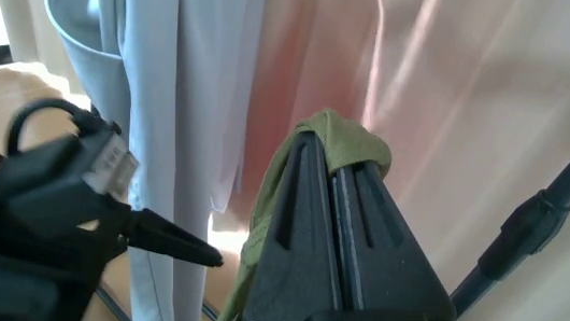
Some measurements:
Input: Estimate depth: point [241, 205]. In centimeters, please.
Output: 93.7
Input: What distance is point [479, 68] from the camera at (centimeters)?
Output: 45.1
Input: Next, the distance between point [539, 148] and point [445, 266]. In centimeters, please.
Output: 26.6
